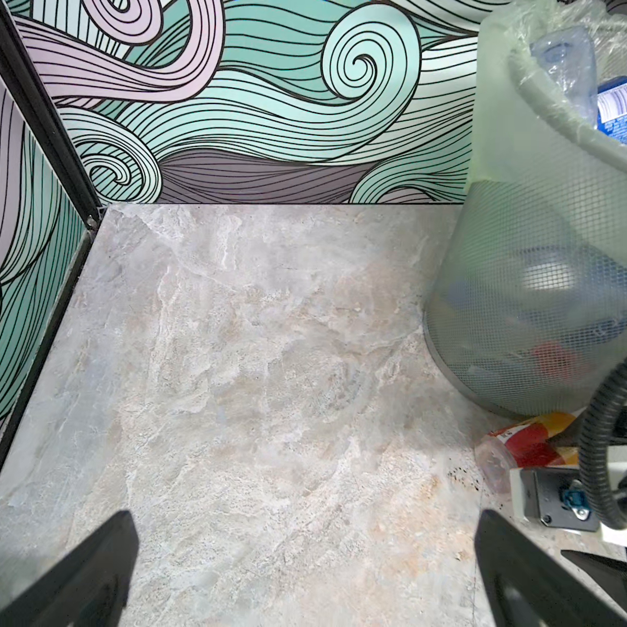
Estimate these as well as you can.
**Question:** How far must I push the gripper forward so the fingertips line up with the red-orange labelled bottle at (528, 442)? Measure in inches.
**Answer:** 7.3

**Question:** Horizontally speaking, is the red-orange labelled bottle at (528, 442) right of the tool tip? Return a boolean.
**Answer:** True

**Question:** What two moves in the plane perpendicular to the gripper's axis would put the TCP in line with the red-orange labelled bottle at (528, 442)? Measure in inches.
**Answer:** 8.3 to the right, 6.3 down

